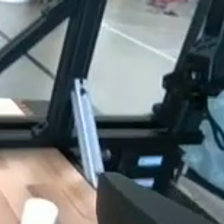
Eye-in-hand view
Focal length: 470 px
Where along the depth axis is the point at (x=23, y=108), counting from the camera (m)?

It's 0.802 meters away.

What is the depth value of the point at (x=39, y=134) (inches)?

I'd say 27.1 inches.

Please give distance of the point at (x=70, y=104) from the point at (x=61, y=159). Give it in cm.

~8.1 centimeters

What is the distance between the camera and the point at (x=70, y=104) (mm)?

I'd say 682 millimeters.

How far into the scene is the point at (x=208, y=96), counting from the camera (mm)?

836 millimeters.

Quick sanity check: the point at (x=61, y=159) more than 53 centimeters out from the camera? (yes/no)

yes

